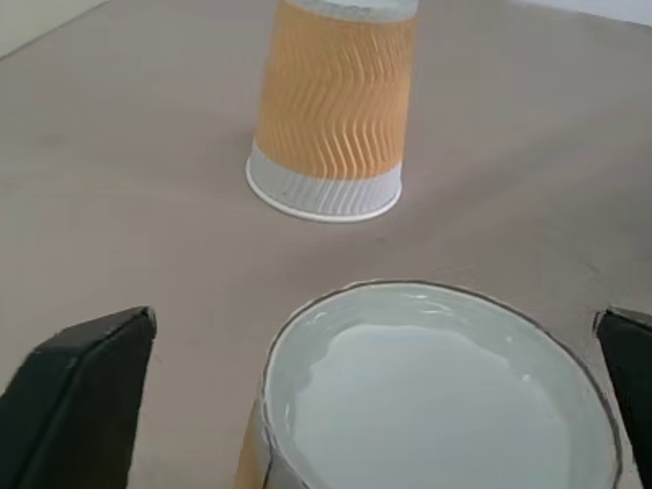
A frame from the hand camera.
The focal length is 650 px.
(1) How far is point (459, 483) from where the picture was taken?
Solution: Approx. 84 mm.
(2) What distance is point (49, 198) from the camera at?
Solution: Approx. 260 mm.
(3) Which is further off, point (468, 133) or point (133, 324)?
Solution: Point (468, 133).
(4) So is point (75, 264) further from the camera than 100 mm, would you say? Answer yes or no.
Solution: Yes.
